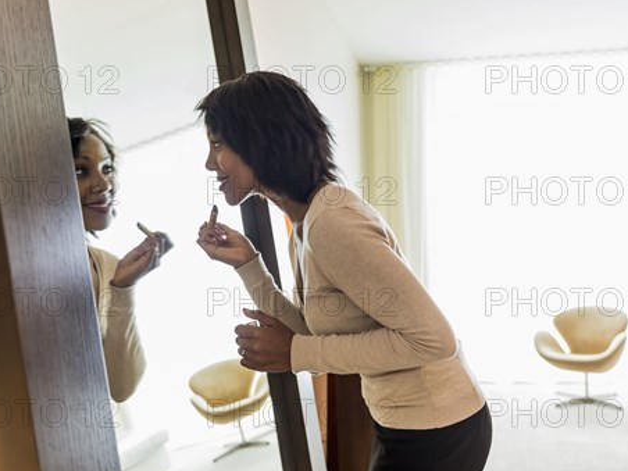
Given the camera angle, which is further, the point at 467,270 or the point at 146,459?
the point at 467,270

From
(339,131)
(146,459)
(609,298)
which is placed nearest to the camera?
(146,459)

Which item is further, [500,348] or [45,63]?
[500,348]

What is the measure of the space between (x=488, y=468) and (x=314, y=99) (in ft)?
6.32

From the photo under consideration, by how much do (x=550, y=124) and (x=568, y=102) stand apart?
0.73ft

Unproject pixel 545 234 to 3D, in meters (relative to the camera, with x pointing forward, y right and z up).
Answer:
(5.42, 1.78, 0.01)

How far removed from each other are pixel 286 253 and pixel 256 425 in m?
0.47

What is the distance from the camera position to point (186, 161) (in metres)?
1.19

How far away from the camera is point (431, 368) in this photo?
3.84 ft

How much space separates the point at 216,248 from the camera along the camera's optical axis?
4.05 feet

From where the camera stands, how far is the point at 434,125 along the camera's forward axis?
563 cm

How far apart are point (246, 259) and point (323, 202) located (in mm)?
273

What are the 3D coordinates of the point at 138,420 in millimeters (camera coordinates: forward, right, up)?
(841, -204, -215)

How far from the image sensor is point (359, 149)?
17.5 feet

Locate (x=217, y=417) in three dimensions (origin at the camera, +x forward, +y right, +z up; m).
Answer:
(1.26, -0.17, -0.32)

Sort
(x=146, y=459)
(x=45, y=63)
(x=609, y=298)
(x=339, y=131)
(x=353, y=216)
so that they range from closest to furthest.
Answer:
(x=45, y=63), (x=146, y=459), (x=353, y=216), (x=339, y=131), (x=609, y=298)

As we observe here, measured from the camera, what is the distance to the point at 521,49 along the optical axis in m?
5.11

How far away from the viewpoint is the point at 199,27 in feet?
4.63

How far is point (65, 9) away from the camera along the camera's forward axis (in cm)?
74

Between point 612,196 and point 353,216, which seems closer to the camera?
point 353,216

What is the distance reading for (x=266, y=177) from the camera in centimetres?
115

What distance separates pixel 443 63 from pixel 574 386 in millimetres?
2650

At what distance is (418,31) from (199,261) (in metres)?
3.76
